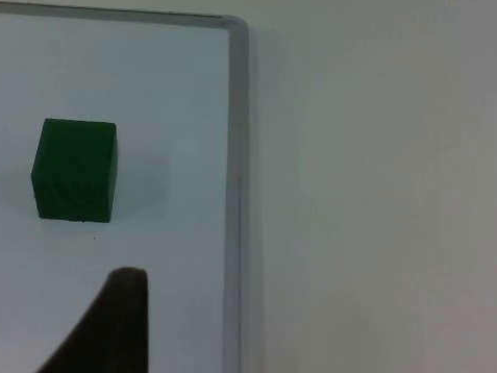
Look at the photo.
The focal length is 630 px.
**would the green cube at <75, 168> be more than 0.1 meters across
Answer yes or no.**
No.

**How far does the green cube at <75, 168> lie from the point of view of this shot? Roughly is fine.**
0.40 meters.

